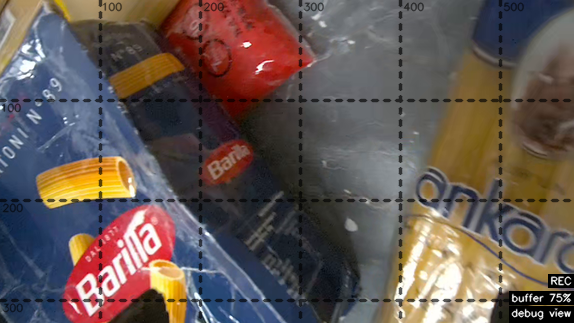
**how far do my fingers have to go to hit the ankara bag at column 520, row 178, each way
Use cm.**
7.7cm right; 0.6cm up; 4.7cm forward.

